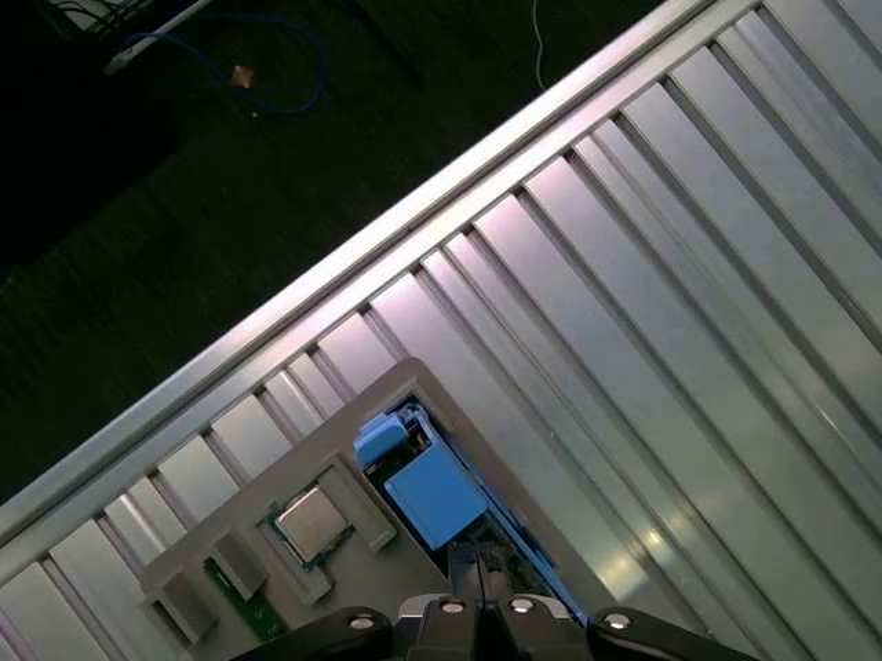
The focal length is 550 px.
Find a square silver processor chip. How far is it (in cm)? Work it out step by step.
Pixel: (310, 523)
Edges: (289, 542), (334, 505)
Size in pixels = √((334 − 289)² + (542 − 505)²) = 58 px
Real size ≈ 3.1 cm
Depth = focal length × real size ÷ size in pixels = 550 × 3.1 ÷ 58 = 29.4 cm
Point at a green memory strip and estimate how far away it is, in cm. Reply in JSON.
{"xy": [262, 618], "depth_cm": 29.2}
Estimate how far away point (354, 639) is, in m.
0.10
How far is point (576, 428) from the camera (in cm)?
32.8
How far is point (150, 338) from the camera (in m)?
1.12
